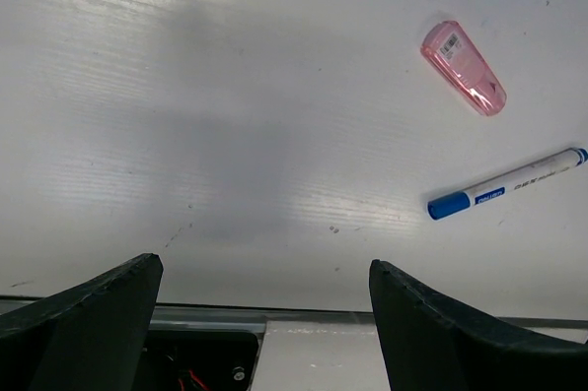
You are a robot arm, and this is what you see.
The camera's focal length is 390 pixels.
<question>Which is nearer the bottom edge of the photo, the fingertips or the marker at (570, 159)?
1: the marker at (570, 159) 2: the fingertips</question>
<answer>2</answer>
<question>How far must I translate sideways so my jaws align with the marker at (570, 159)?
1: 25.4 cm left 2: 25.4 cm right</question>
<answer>2</answer>
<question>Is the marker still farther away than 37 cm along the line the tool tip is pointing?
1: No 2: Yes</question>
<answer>1</answer>
